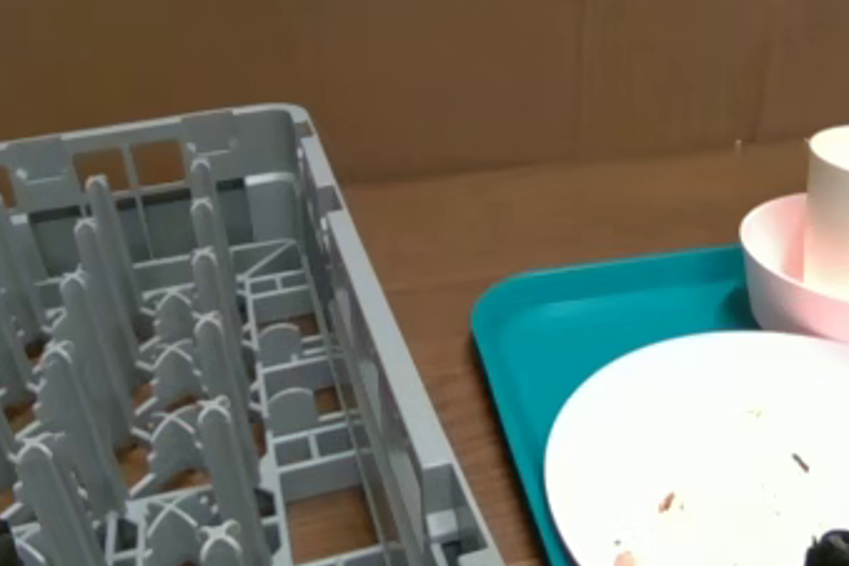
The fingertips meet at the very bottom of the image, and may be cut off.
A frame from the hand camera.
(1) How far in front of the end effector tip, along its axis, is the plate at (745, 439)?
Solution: 20.0 centimetres from the fingertips.
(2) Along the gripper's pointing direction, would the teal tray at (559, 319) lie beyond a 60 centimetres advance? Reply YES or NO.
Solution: NO
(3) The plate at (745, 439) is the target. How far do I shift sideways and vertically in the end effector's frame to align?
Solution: Aligning the claw with the plate at (745, 439) in the tool frame takes 13.6 centimetres to the right and 13.6 centimetres down.
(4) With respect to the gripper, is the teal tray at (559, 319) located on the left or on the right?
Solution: From what I can see, right.
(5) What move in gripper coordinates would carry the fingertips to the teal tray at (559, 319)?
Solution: Move the gripper 7.6 centimetres to the right, 13.9 centimetres down and 30.8 centimetres forward.
